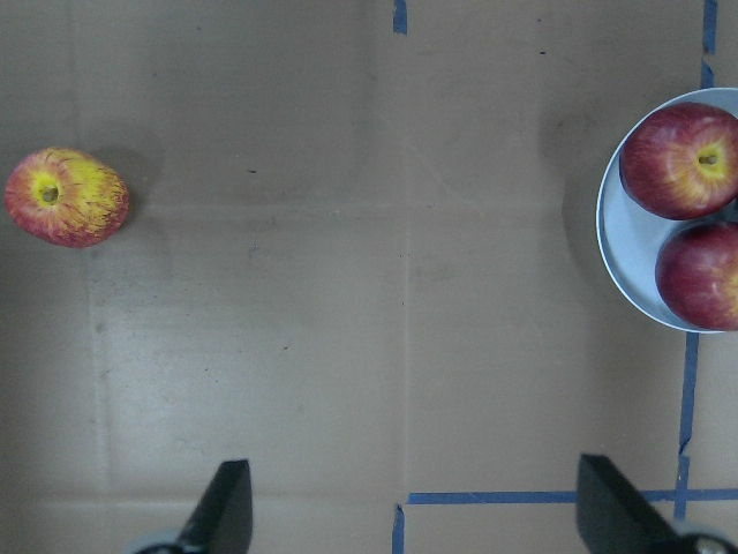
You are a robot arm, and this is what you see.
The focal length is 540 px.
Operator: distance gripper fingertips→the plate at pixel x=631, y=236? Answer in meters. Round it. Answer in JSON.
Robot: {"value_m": 0.33}
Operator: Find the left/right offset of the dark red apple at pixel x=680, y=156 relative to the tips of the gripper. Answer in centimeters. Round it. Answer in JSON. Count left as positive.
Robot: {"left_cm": -19}
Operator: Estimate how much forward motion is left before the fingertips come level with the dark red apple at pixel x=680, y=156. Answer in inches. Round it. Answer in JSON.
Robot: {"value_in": 8}
